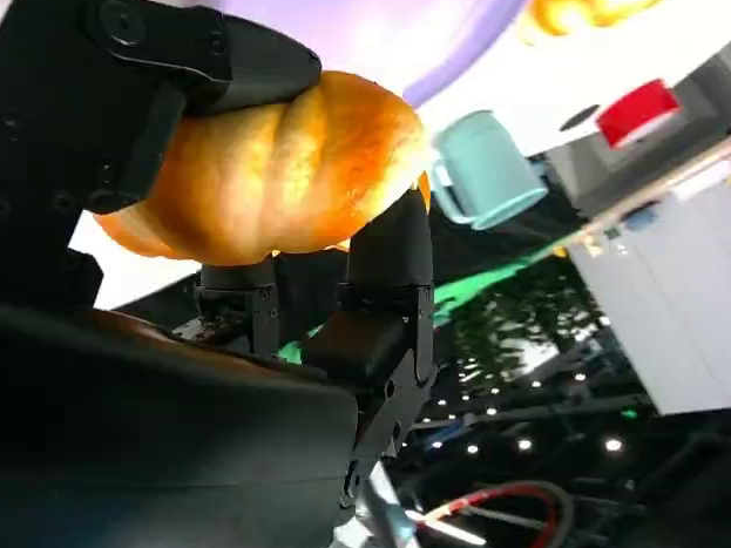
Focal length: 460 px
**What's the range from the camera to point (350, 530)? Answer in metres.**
1.501 metres

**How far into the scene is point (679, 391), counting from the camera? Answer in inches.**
84.7 inches

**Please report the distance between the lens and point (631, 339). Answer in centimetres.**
230.1 centimetres

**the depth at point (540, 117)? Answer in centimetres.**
53.3 centimetres

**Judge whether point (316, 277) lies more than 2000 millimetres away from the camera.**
no

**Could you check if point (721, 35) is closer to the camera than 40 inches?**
yes

